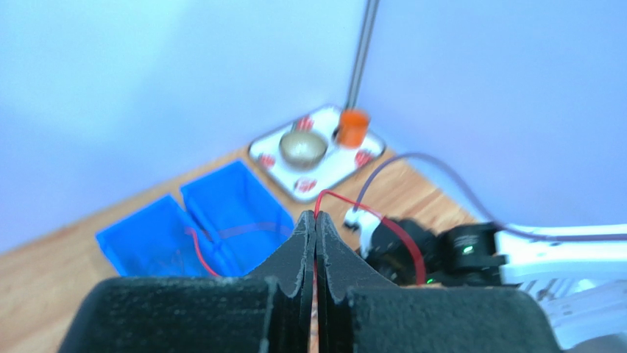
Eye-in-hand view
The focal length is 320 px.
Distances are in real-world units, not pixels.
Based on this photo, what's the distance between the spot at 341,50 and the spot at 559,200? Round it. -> About 27 inches apart.
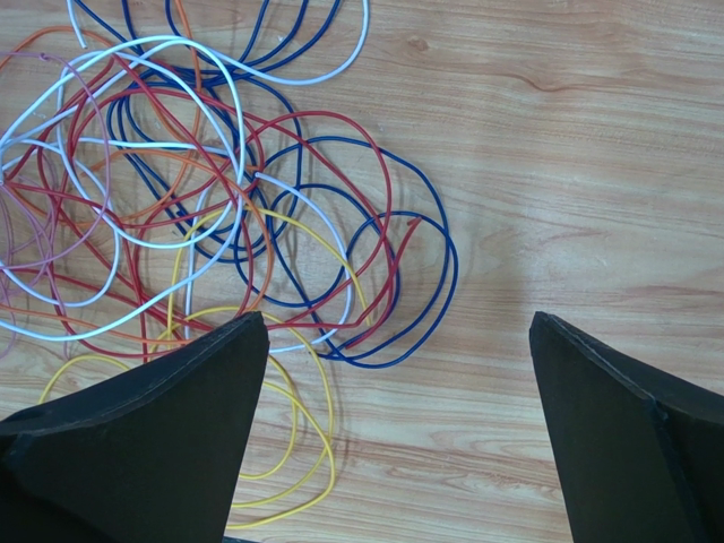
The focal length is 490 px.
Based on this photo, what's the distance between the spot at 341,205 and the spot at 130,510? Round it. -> About 7 inches apart.
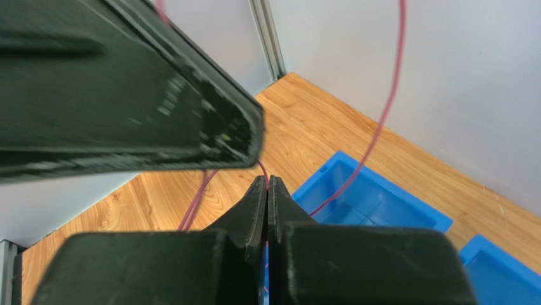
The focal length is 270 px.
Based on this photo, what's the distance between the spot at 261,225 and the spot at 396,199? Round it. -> About 11 inches apart.
